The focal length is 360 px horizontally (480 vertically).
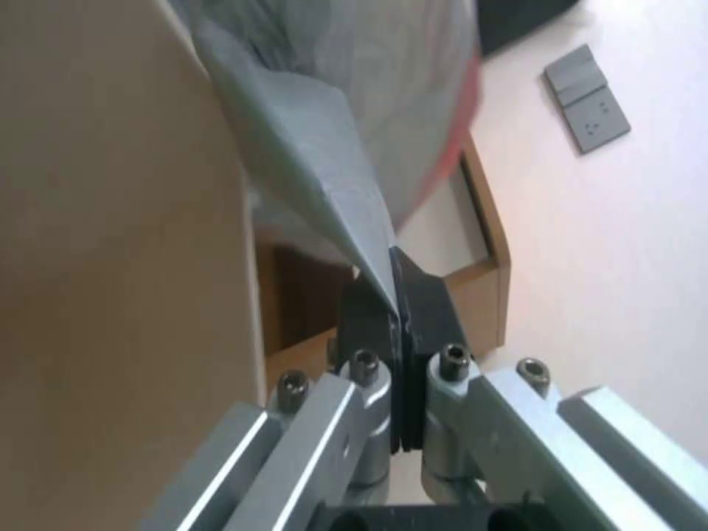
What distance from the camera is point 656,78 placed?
0.680 m

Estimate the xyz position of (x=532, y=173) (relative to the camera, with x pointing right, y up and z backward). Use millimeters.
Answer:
(356, 138, -712)

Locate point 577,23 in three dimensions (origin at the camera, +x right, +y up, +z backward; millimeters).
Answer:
(478, 388, -759)

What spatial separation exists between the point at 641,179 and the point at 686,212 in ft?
0.253

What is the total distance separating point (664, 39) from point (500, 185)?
1.228 feet

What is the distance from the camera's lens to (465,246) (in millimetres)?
386

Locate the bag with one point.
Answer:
(332, 148)

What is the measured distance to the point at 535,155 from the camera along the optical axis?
0.720 metres

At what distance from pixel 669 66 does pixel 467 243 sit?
0.622 meters

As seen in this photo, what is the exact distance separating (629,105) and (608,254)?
238mm

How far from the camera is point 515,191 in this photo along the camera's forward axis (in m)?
0.714

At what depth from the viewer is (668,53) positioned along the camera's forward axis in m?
0.685

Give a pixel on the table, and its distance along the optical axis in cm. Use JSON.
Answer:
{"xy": [483, 243], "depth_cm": 37.9}

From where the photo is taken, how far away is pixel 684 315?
572mm

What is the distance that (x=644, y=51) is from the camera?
0.700 meters

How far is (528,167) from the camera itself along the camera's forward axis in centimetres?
71.8

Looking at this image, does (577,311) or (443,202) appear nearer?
(443,202)

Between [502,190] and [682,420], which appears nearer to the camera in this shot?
[682,420]

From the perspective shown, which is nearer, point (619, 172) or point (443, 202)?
point (443, 202)
